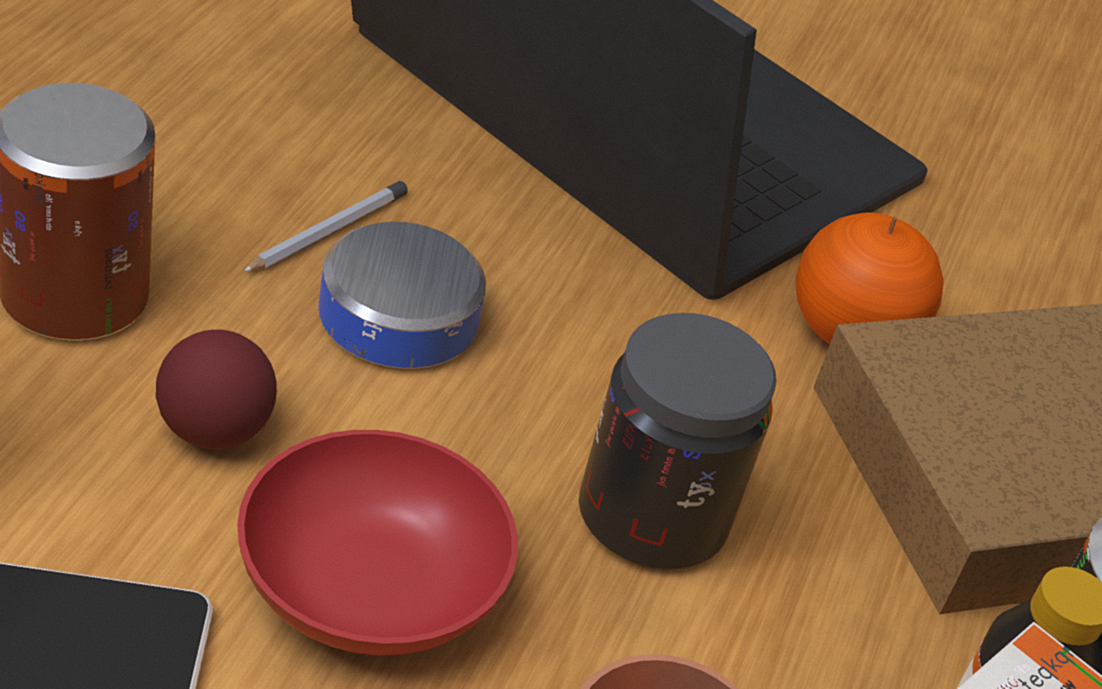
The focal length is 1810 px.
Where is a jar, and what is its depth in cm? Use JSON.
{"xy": [677, 440], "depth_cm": 80.2}
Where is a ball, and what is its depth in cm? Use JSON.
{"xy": [216, 389], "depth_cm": 82.9}
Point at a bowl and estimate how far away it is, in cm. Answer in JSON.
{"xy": [376, 541], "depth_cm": 83.8}
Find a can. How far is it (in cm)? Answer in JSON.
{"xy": [75, 210], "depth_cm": 84.3}
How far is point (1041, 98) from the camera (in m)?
1.241
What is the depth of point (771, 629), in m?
0.847
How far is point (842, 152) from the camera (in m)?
1.128
